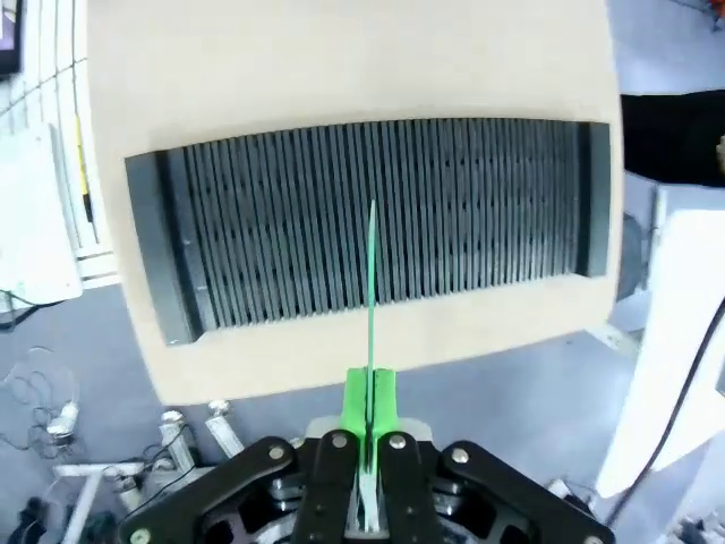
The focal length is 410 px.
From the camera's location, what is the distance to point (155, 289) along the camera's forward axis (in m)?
0.330

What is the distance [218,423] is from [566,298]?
4.230 ft

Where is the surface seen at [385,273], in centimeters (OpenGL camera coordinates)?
(2.4, 1.0, -39.4)

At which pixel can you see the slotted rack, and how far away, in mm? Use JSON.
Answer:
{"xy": [284, 227], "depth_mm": 364}

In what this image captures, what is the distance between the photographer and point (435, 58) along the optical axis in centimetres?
35.2

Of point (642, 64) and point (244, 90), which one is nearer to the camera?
point (244, 90)

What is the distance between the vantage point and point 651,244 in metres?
1.566

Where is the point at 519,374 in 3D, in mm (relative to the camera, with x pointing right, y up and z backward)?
(691, -393, -1646)

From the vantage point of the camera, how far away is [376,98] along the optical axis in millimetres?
356

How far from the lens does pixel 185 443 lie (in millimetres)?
1364

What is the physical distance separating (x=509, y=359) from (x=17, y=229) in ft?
5.486

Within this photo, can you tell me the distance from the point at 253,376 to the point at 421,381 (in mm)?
1213

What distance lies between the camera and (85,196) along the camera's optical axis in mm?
444

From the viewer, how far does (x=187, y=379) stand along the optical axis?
1.354 ft

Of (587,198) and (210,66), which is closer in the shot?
(210,66)

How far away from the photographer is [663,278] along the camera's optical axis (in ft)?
1.680

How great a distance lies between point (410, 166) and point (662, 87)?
183.4 cm

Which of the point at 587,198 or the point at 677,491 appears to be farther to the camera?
the point at 677,491
